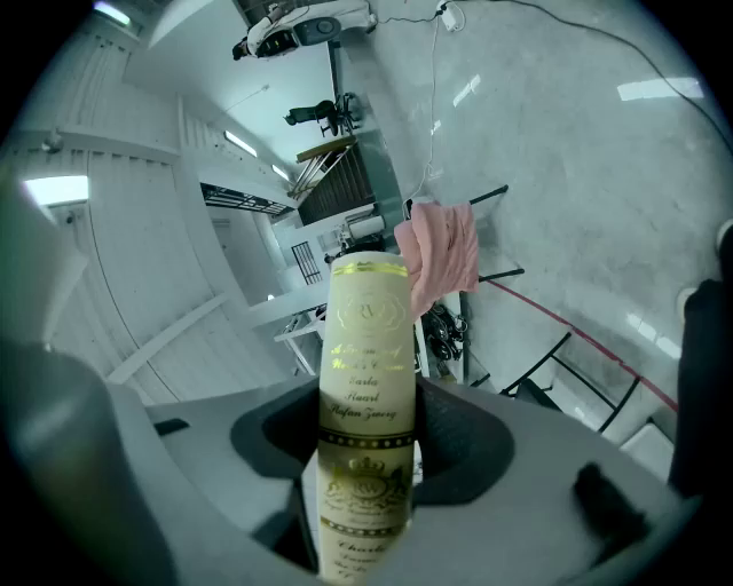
How far into the scene is the book @ (368, 342), counting from the camera (m)? Number only.
0.08
Check which of the spot at pixel (388, 174) and the spot at pixel (425, 287) is farther from the camera.
spot at pixel (388, 174)
What's the straight distance from the book @ (368, 342) over to the spot at pixel (425, 287) (m)? Number only.
0.83
Tell me the distance from the viewpoint to the spot at pixel (481, 236). In m, please. Number only.
1.20
Work out how far the spot at pixel (318, 353) is from the camera's viewpoint. In m, please. Number only.
2.25
Is the spot at pixel (392, 434) more in the foreground than the spot at pixel (245, 243)?
Yes.
How far away does the spot at pixel (300, 214) sit from the point where this was shot (m)? Number only.
7.03
